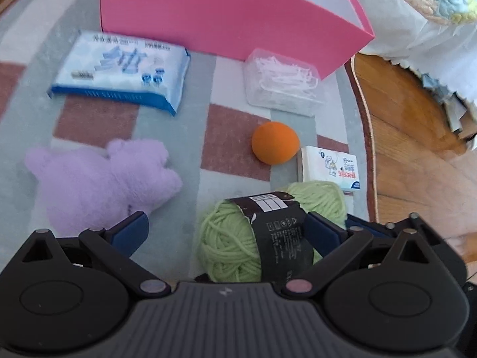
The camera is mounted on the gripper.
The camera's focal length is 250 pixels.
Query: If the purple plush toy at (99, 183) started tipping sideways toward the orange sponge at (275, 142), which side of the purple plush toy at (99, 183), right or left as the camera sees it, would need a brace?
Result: right
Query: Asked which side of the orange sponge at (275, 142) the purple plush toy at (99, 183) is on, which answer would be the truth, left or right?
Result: left
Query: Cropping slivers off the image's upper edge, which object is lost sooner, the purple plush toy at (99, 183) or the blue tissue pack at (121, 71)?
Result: the blue tissue pack
